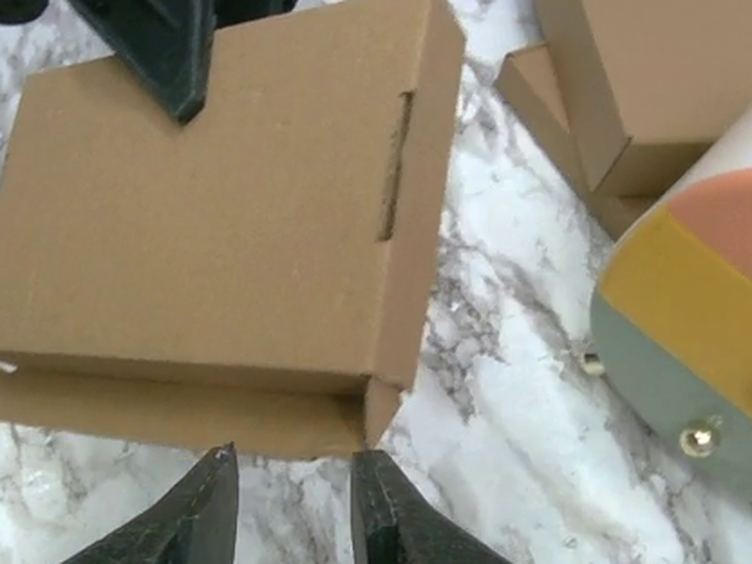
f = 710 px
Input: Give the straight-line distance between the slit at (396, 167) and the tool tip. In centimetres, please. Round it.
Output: Approx. 11 cm
